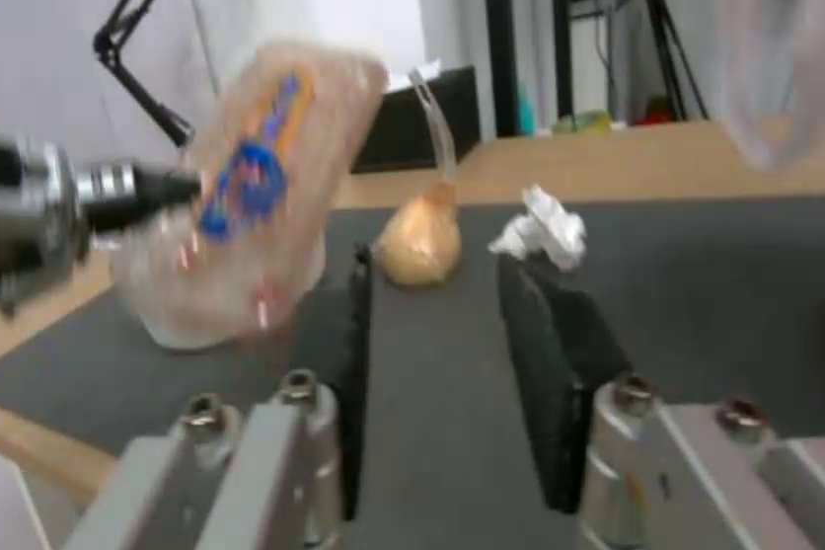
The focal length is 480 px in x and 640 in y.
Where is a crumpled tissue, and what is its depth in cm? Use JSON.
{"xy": [543, 225], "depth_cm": 41.1}
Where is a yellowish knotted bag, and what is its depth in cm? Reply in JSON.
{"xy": [421, 241], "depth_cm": 44.4}
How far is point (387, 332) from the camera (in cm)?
40.0
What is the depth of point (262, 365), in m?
0.398
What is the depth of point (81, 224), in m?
0.266
